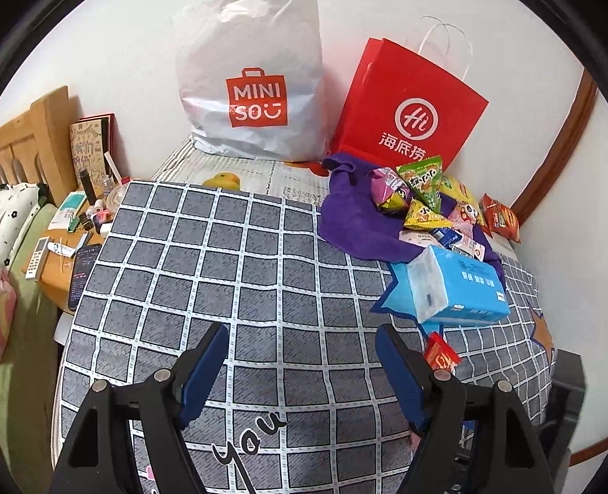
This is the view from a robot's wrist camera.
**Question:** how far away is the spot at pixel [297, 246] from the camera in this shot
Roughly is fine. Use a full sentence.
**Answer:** From where the picture was taken, the spot at pixel [297, 246] is about 28 cm away.

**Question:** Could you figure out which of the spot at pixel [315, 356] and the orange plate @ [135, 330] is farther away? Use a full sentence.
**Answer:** This image doesn't seem to have an orange plate in it.

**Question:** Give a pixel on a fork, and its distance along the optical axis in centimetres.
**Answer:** I can't spot any fork.

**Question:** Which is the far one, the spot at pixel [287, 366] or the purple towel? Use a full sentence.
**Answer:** In this photo, of the spot at pixel [287, 366] and the purple towel, the more distant one is the purple towel.

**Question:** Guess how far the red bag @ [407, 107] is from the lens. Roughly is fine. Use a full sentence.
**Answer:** The red bag @ [407, 107] has a depth from the camera of 34 cm.

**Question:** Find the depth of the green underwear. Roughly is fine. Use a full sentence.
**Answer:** I don't see the green underwear anywhere in the frame.

